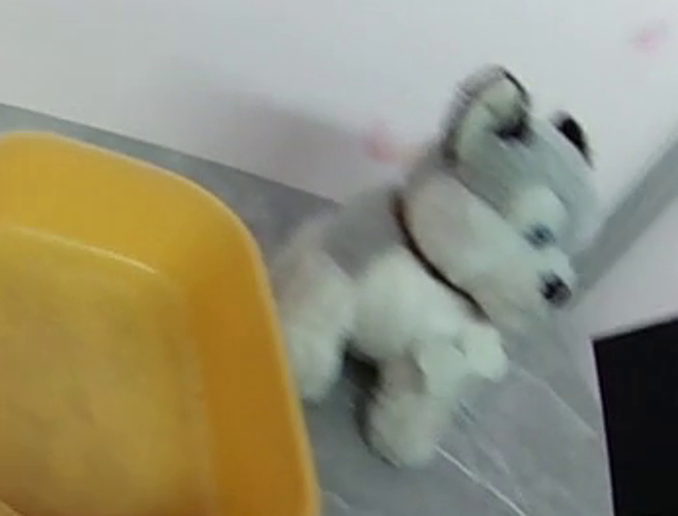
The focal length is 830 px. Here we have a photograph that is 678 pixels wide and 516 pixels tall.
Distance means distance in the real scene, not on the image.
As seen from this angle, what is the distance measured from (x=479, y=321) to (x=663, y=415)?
1.009 feet

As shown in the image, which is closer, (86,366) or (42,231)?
(86,366)

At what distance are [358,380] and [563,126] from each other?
0.699ft

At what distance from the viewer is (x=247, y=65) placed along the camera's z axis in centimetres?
58.6

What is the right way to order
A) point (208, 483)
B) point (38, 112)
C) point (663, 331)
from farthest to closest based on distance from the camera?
1. point (38, 112)
2. point (208, 483)
3. point (663, 331)

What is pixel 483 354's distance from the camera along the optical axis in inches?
18.45

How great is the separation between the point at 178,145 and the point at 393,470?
0.288 m

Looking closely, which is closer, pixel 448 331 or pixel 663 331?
pixel 663 331

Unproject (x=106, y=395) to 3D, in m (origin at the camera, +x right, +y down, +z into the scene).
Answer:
(-0.115, 0.068, 0.393)

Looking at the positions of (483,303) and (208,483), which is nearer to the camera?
(208,483)

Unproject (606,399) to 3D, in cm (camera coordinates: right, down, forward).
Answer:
(5.9, 2.8, 16.9)

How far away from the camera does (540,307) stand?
0.431 m

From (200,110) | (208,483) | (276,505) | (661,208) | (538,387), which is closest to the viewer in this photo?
(276,505)

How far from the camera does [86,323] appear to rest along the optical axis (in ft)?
1.374

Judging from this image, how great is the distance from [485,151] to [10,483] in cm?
27.8

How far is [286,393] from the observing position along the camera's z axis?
1.240 ft

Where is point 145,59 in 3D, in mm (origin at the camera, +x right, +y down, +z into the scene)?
(-129, -140, 551)

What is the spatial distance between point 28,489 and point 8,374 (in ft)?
0.209

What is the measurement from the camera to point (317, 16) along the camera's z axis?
57.6cm

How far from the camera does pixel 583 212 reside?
427mm

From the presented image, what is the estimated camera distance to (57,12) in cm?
50.2

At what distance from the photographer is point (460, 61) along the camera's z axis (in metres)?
0.648

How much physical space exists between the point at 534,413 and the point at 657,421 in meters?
0.522
